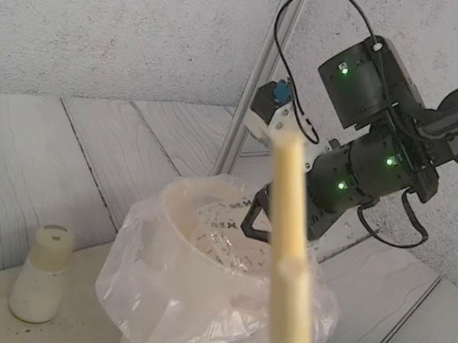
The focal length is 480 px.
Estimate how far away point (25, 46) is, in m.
0.578
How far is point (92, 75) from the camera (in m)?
0.672
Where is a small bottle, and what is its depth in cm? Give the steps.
Location: (38, 288)
Edges: (28, 321), (59, 226)
Apparent size = sqrt((59 - 28)^2 + (321 - 226)^2) = 100 px
Physical size ≈ 12.0 cm
Depth = focal length * physical size / apparent size = 480 * 12.0 / 100 = 57.6 cm
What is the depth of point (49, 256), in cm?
60.2
